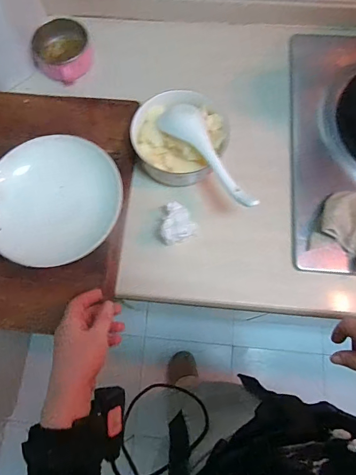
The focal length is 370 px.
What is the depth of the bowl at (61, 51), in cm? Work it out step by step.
Edge pixels: (65, 18), (66, 84)
Real size parallel to the image plane ≈ 12.0 cm
Size in the image = √((66 − 65)² + (84 − 18)²) = 66 px
Depth = focal length × real size / size in the image = 370 × 12.0 / 66 = 67.3 cm
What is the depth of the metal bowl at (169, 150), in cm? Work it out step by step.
Edge pixels: (129, 136), (228, 136)
Real size parallel to the image plane ≈ 15.7 cm
Size in the image = 228 − 129 = 99 px
Depth = focal length × real size / size in the image = 370 × 15.7 / 99 = 58.7 cm
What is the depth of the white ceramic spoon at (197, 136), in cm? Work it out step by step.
Edge pixels: (162, 112), (259, 203)
Real size parallel to the image plane ≈ 19.7 cm
Size in the image = √((259 − 162)² + (203 − 112)²) = 133 px
Depth = focal length × real size / size in the image = 370 × 19.7 / 133 = 54.8 cm
